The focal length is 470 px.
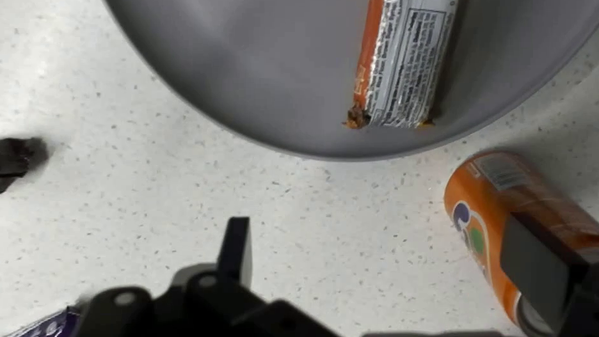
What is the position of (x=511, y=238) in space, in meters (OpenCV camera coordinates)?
(0.070, 0.023, 0.157)

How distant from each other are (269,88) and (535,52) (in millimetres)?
139

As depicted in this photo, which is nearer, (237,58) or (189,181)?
(237,58)

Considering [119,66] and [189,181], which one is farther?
[189,181]

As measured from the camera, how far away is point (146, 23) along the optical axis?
0.24 metres

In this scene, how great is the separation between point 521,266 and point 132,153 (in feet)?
0.70

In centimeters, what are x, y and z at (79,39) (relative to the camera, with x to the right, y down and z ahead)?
(-11.6, -6.8, 24.7)

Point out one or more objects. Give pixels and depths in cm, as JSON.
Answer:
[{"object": "orange can", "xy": [493, 210], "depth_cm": 23.2}]

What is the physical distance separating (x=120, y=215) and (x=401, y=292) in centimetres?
19.2

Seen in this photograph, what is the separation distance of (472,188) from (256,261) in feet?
0.46

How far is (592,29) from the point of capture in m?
0.23

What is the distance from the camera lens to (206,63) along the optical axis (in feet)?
0.82

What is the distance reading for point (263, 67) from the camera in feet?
0.83

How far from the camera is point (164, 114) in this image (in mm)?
265

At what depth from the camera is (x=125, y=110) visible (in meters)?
0.26

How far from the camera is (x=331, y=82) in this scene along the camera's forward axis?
257mm

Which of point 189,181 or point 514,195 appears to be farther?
point 189,181

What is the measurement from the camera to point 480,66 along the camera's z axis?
253mm
